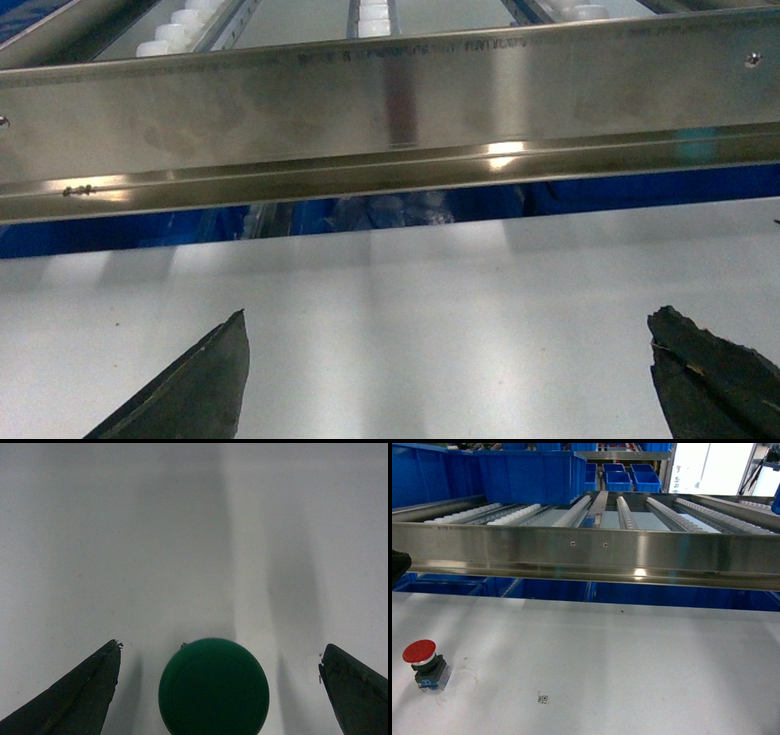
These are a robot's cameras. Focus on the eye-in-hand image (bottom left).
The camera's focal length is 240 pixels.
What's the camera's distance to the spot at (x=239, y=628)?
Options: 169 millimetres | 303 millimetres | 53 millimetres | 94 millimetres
169 millimetres
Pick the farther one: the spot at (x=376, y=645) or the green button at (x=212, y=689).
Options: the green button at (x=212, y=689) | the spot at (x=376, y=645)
the spot at (x=376, y=645)
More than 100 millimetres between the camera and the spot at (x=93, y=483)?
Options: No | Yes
Yes
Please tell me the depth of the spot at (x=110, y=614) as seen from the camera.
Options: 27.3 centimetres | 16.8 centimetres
16.8 centimetres
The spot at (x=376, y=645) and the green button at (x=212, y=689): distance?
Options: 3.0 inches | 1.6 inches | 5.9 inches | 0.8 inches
5.9 inches
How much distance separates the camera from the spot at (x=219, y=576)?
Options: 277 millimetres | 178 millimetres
178 millimetres
